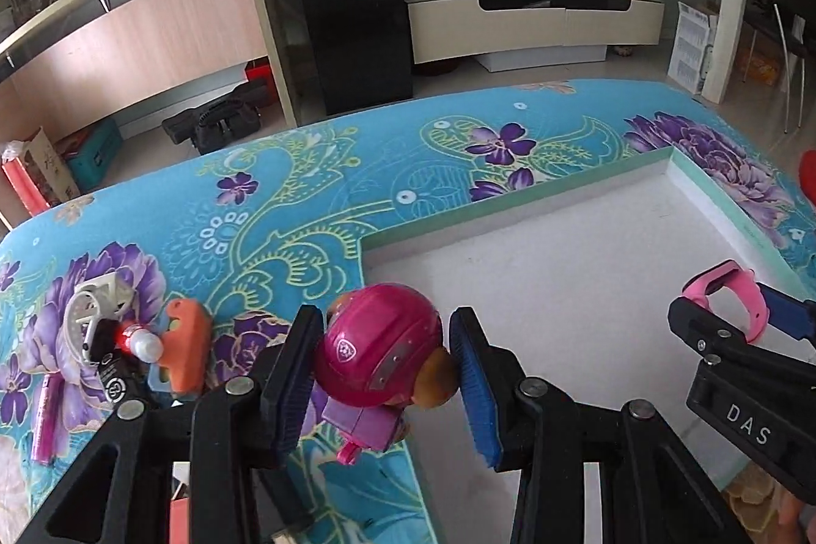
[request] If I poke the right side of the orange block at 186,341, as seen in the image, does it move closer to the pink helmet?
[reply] No
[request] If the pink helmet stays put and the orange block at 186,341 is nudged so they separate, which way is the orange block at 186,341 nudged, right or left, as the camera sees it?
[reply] Left
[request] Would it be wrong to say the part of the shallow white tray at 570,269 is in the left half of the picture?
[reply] Yes
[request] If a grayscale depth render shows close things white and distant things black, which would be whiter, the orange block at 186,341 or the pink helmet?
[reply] The pink helmet
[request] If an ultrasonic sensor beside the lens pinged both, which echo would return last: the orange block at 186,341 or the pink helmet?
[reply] The orange block
